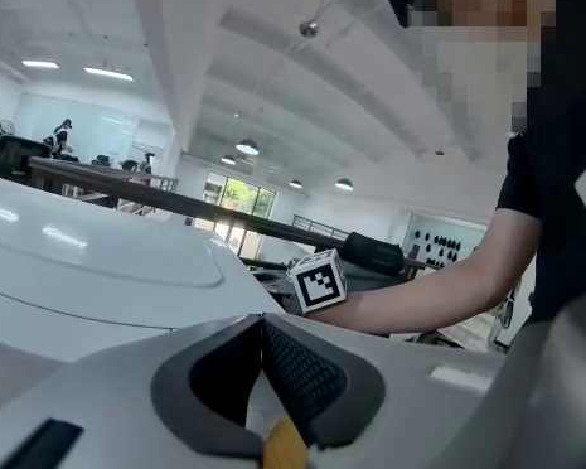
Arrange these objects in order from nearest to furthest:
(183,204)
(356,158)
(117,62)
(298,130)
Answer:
(183,204) < (117,62) < (298,130) < (356,158)

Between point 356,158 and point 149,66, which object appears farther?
point 356,158

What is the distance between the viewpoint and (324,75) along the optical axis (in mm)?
2766

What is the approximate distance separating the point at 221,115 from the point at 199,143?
3.837ft

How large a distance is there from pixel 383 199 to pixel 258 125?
418.4cm

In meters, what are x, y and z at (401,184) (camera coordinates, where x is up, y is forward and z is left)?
(1.357, 5.082, -3.132)

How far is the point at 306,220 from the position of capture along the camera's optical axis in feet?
20.018

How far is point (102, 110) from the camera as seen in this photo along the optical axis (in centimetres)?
274.3

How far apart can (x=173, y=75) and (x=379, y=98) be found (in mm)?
3565

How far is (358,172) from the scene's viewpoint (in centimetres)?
576.1

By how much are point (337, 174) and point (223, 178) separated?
366.6 centimetres

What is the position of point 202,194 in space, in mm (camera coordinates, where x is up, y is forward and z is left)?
(1220, 5376, 2808)

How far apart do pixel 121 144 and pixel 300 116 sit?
15.353ft

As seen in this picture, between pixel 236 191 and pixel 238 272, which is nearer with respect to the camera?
pixel 238 272

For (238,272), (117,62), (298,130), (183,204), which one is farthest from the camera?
(298,130)

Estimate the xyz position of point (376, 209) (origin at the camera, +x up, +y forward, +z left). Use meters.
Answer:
(0.711, 5.633, -2.537)

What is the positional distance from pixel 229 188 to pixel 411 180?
537.1 centimetres

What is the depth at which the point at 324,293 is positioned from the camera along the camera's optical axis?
0.892 ft

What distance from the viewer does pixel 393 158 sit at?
510.5 cm

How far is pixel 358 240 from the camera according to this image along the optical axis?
1.097 m

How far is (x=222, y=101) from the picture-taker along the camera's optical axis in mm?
3878

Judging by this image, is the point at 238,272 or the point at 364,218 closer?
the point at 238,272

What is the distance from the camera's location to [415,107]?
9.646 feet
